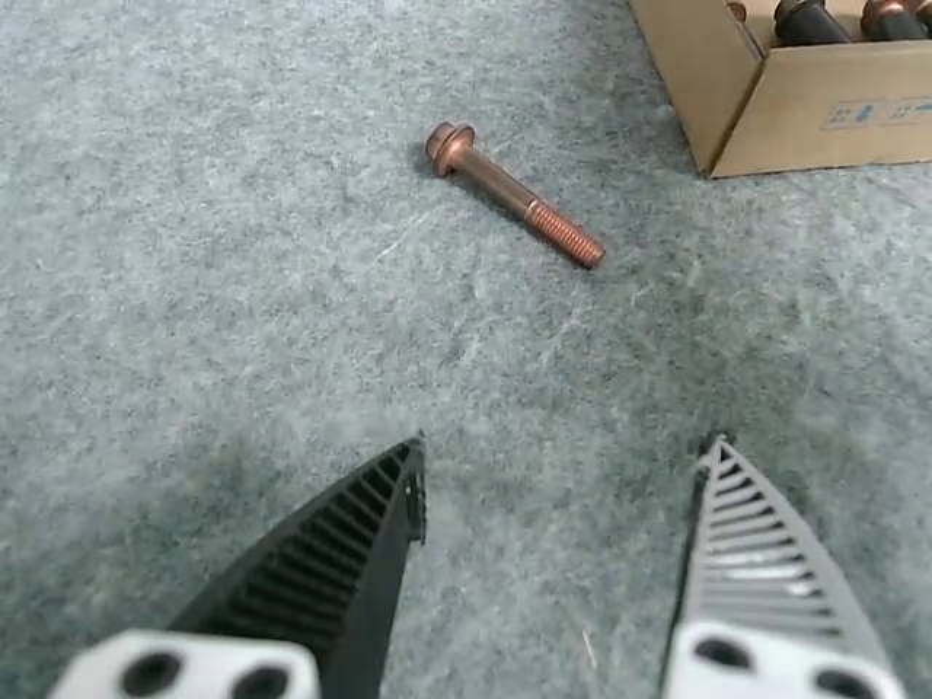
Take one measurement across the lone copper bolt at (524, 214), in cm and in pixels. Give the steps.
True size ~ 7.3 cm
Opposite edges: (432, 131), (581, 266)
Size in the image = sqrt((581 - 432)**2 + (266 - 131)**2) = 201 px
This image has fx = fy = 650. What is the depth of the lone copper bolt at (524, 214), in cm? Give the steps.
Distance = focal length * true size / size in the image = 650 * 7.3 / 201 = 23.6 cm
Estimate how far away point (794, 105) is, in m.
0.219
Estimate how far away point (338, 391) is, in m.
0.201
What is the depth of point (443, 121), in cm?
26.2
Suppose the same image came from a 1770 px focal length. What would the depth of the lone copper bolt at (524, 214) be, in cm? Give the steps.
Distance = focal length * true size / size in the image = 1770 * 7.3 / 201 = 64.3 cm
